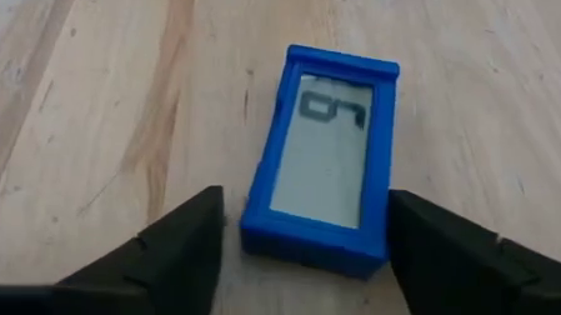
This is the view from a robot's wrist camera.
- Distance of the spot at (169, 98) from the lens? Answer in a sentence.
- I'd estimate 11.4 cm.
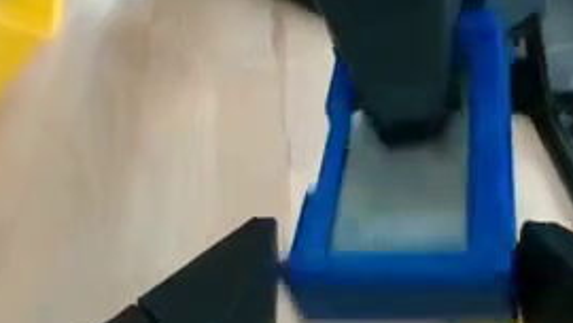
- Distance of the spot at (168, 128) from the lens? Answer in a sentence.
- I'd estimate 34.6 cm.
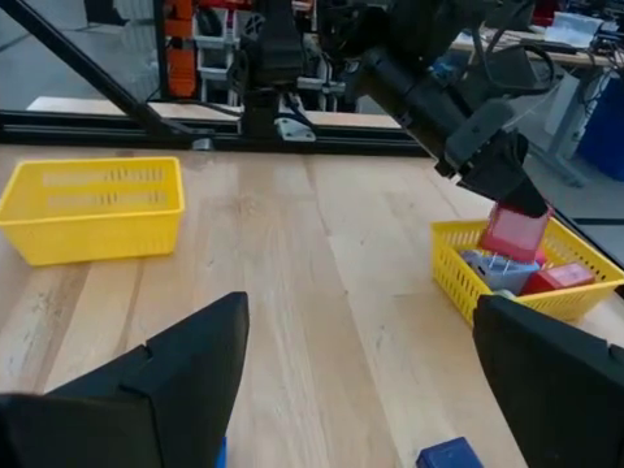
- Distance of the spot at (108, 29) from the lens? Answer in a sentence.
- I'd estimate 379.1 cm.
